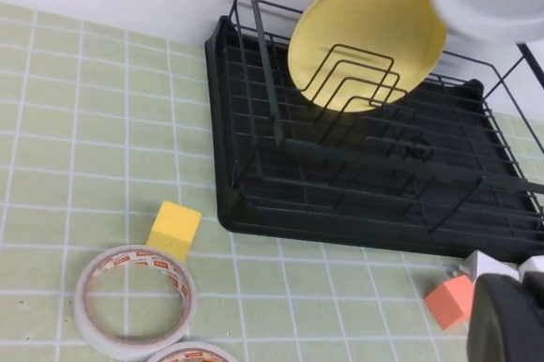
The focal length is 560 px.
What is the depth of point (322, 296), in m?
0.54
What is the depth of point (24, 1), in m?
0.65
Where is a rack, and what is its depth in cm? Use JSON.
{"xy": [311, 164], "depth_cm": 63.3}
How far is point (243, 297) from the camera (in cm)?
50.6
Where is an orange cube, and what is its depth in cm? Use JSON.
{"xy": [448, 302], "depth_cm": 56.3}
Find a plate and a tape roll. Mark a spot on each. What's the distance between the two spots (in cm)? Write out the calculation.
Plate: pixel (371, 32), depth ≈ 65.1 cm
Tape roll: pixel (124, 349), depth ≈ 42.1 cm
Offset across the image ≈ 36.1 cm
Depth offset = 65.1 - 42.1 = 23.0 cm
Distance = √(offset across the image² + depth offset²) = √(36.1² + 23.0²) = 42.8 cm
